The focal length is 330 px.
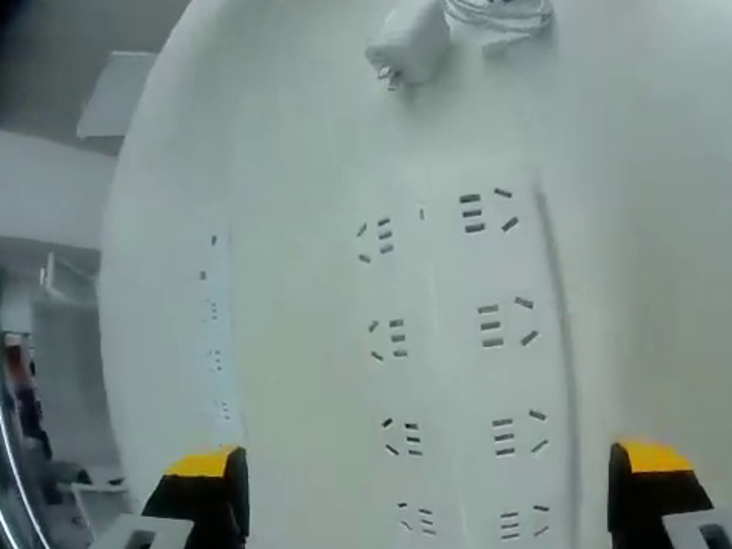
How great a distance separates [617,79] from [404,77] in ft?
0.441

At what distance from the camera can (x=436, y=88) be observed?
17.8 cm

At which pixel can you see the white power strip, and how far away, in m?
(466, 383), 0.135 m

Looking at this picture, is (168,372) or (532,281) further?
(168,372)

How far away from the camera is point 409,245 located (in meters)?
0.163

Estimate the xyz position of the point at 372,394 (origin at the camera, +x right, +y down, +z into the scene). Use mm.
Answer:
(2, 62, 164)

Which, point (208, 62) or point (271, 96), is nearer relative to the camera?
point (271, 96)

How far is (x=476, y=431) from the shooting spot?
12.7cm

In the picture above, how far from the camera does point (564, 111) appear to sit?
14.0cm

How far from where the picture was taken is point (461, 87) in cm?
17.1

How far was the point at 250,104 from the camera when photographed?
25.7 centimetres

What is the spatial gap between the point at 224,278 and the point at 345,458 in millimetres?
157

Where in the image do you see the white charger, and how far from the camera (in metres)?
(410, 40), 0.155 metres

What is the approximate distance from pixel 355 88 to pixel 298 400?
211 millimetres

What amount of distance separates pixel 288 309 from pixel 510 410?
14.1 cm

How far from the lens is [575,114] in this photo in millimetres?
137

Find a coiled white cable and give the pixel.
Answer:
[496,2]

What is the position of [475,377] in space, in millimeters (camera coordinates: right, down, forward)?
(48, 45, 133)

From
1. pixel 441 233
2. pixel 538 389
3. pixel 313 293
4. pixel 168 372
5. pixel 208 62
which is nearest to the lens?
pixel 538 389

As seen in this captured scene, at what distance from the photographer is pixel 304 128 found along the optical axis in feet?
0.714

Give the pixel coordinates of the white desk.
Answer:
[684, 221]
